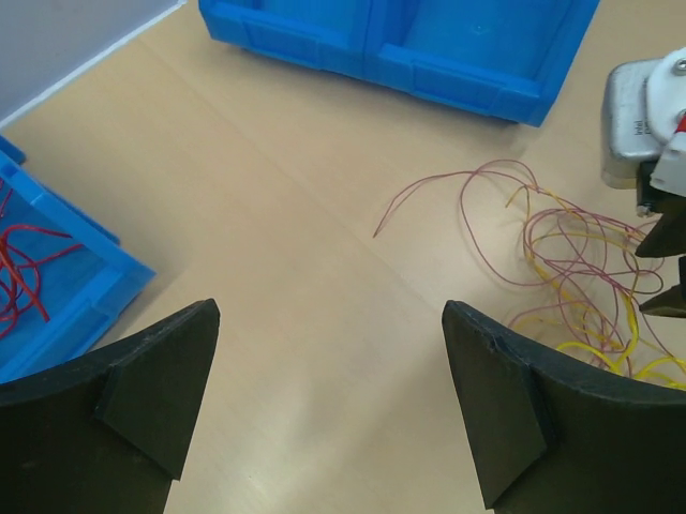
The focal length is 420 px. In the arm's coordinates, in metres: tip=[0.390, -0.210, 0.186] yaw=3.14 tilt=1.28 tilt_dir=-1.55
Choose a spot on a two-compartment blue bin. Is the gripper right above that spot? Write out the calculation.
Two-compartment blue bin: pixel (491, 58)
Spot straight below the gripper: (358, 373)
Error right in the picture ≈ 0.131 m
Error up in the picture ≈ 0.282 m
Picture right, in the arm's axes = (cos(yaw), sin(yaw)) = (cos(3.14), sin(3.14)) = (-1.000, 0.002)
Picture up, in the arm's axes = (-sin(yaw), cos(yaw)) = (-0.002, -1.000)
Move = error right × picture right + error up × picture up = 0.131 × (-1.000, 0.002) + 0.282 × (-0.002, -1.000) = (-0.132, -0.282) m
New position = tip + move = (0.390, -0.210) + (-0.132, -0.282) = (0.258, -0.492) m
Distance to move = √((-0.132)² + (-0.282)²) = 0.311 m
Lined up (within 0.02 m)? 0.311 ≥ 0.02, so no
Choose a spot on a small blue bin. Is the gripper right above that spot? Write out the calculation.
Small blue bin: pixel (70, 277)
Spot straight below the gripper: (358, 373)
Error right in the picture ≈ -0.235 m
Error up in the picture ≈ 0.077 m
Picture right, in the arm's axes = (cos(yaw), sin(yaw)) = (cos(3.14), sin(3.14)) = (-1.000, 0.002)
Picture up, in the arm's axes = (-sin(yaw), cos(yaw)) = (-0.002, -1.000)
Move = error right × picture right + error up × picture up = -0.235 × (-1.000, 0.002) + 0.077 × (-0.002, -1.000) = (0.235, -0.077) m
New position = tip + move = (0.390, -0.210) + (0.235, -0.077) = (0.625, -0.287) m
Distance to move = √(0.235² + (-0.077)²) = 0.247 m
Lined up (within 0.02 m)? 0.247 ≥ 0.02, so no
